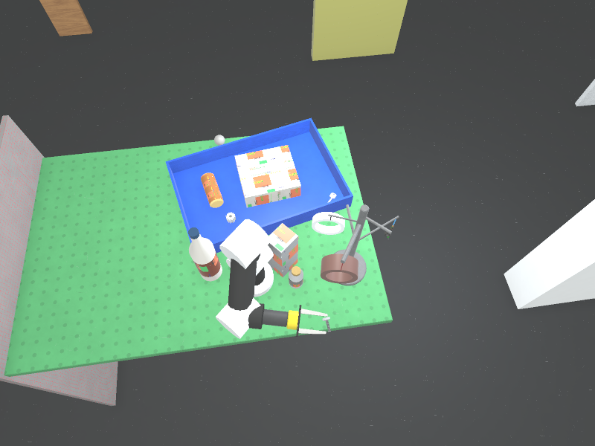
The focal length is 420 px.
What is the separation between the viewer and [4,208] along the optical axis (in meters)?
1.402

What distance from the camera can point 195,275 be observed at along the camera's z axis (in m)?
1.456

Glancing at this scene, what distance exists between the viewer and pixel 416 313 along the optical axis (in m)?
2.343

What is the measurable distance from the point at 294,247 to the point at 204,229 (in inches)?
15.31

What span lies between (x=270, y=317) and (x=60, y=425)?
5.022ft

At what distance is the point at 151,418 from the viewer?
6.819 ft

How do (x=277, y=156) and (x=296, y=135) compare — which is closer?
(x=277, y=156)

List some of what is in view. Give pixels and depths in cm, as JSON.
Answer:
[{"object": "bottle", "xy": [295, 277], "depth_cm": 136.3}, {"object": "box", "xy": [268, 175], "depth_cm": 156.5}]

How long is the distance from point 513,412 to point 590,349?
0.585 metres

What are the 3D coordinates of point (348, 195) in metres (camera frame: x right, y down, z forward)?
(0.186, -0.099, 1.527)

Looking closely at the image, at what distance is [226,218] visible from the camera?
60.39 inches

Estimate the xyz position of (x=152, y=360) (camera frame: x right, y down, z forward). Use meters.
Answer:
(-0.763, 0.727, 2.209)

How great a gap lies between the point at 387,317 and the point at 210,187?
0.782 metres

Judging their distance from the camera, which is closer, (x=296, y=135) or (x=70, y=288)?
(x=70, y=288)

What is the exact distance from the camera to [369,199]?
2.693 m

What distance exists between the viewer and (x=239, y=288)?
121.0 centimetres

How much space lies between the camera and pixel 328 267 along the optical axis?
1168 mm

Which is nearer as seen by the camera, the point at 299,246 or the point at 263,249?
the point at 263,249
